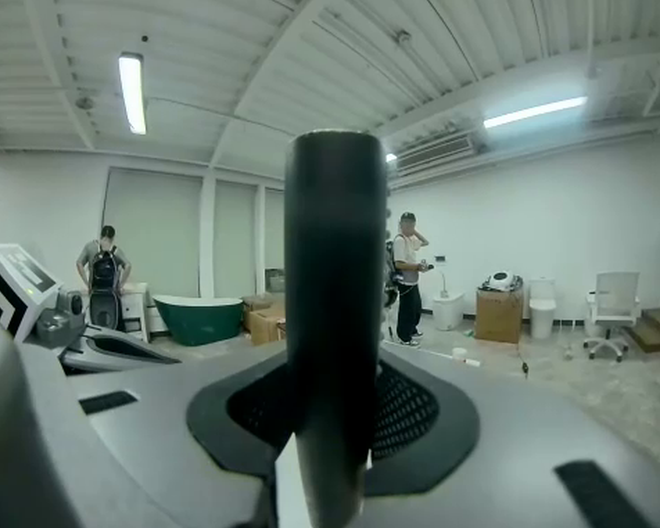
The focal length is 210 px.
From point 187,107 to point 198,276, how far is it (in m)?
2.640

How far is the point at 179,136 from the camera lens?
2359 millimetres

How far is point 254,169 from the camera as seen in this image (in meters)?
3.534

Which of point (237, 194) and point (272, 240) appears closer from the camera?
point (237, 194)

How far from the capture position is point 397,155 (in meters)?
2.775

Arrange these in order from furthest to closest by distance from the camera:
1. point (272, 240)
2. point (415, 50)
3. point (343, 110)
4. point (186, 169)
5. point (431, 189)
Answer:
point (272, 240) → point (431, 189) → point (186, 169) → point (343, 110) → point (415, 50)

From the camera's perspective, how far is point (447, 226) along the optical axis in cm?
337.3

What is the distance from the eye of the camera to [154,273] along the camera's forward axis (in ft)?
9.488

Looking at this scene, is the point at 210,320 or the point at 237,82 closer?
the point at 237,82

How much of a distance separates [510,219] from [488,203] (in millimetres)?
449

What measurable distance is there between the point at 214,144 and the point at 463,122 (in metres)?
3.735

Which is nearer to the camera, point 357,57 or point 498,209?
point 357,57

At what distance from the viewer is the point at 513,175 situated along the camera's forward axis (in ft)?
7.851

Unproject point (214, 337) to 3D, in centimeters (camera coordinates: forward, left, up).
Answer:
(282.6, 167.4, -109.6)

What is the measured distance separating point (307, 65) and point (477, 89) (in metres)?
1.746

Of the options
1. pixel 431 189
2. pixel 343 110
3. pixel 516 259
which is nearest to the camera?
pixel 343 110

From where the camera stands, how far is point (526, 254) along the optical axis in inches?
94.79

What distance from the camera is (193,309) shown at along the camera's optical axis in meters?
2.553

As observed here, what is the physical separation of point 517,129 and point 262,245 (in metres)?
4.737

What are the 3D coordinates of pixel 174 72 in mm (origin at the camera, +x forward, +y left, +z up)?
(1238, 1538, 1748)

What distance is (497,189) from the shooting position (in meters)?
2.633

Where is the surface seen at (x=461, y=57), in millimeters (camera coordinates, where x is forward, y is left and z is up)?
(1156, -1201, 1863)

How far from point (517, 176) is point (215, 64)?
13.664ft
